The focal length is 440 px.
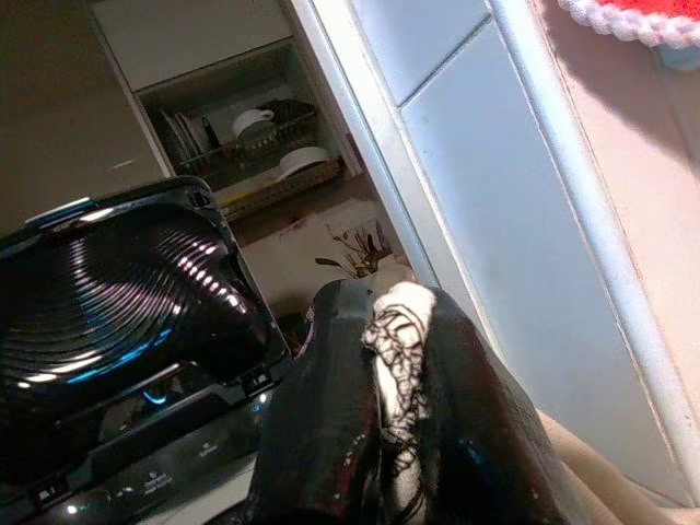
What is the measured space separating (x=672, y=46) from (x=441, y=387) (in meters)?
0.181

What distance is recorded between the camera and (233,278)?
72.8 centimetres

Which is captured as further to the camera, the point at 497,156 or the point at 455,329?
the point at 497,156

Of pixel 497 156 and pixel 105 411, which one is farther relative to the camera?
pixel 105 411

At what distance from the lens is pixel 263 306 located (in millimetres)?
704

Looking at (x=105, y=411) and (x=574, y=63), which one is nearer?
(x=574, y=63)

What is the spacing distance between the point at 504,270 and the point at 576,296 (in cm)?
5.5

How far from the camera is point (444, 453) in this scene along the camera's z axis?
0.056 meters

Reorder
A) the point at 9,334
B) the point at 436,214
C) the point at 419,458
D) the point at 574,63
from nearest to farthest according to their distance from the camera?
1. the point at 419,458
2. the point at 574,63
3. the point at 436,214
4. the point at 9,334

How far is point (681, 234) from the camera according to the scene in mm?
194

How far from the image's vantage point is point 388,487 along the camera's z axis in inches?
2.43

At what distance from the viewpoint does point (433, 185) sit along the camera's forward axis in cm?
30.9

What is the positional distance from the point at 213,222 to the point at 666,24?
70.2cm

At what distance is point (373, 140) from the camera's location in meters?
0.337

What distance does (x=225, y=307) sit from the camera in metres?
0.695

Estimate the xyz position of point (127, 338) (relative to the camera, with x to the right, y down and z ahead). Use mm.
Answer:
(-338, 119, 660)

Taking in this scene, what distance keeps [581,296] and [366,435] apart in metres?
0.191

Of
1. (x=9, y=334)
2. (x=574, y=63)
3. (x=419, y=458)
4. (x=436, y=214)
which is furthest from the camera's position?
(x=9, y=334)

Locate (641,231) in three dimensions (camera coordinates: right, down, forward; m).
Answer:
(0.128, -0.013, 0.191)

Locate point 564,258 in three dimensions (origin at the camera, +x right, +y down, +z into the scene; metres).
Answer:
(0.104, -0.001, 0.211)

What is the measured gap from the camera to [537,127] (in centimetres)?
19.6

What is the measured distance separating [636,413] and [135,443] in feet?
2.247

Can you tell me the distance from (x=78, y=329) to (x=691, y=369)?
0.729 m
